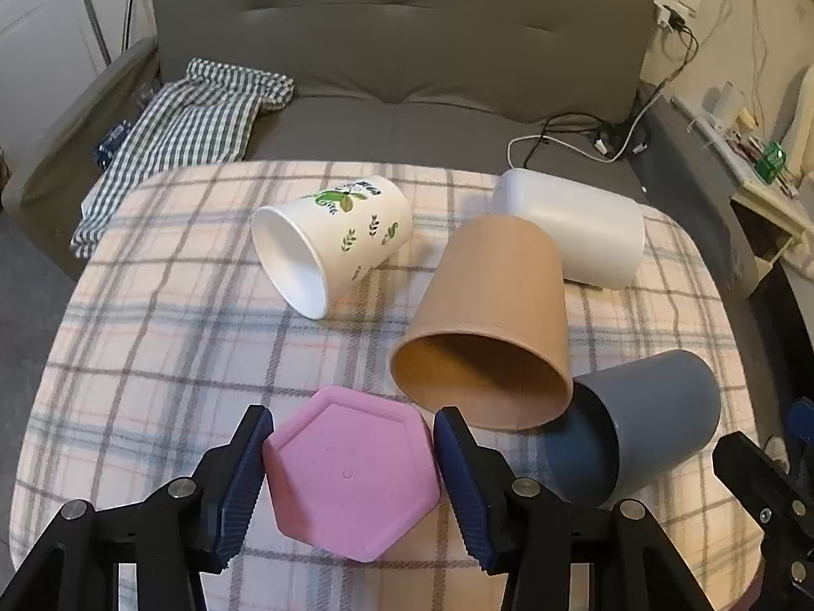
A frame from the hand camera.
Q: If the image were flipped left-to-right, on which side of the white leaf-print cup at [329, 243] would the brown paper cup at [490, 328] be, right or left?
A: left
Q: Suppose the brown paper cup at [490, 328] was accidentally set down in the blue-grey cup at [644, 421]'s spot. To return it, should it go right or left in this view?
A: left
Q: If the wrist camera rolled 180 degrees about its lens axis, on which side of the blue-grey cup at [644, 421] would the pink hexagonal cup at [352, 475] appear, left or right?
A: right
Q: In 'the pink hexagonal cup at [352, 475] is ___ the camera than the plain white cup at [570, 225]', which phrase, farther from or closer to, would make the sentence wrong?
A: farther from
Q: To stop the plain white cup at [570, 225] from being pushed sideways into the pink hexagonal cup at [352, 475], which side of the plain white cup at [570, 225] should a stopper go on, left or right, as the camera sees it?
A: left
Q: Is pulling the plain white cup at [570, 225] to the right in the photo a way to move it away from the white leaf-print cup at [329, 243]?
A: yes
